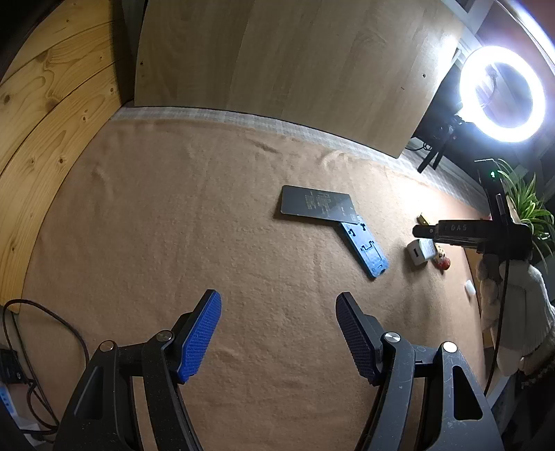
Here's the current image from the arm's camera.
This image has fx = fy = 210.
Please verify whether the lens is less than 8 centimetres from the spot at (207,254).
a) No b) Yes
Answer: a)
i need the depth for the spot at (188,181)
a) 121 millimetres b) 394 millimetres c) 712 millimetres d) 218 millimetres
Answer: d)
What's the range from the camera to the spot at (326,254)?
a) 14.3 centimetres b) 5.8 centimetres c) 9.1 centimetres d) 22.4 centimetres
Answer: d)
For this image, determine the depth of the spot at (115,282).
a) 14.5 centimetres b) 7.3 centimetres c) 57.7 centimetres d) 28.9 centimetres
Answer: a)
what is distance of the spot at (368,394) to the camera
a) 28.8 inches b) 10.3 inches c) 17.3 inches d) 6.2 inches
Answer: d)
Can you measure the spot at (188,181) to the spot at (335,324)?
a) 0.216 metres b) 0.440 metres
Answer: a)
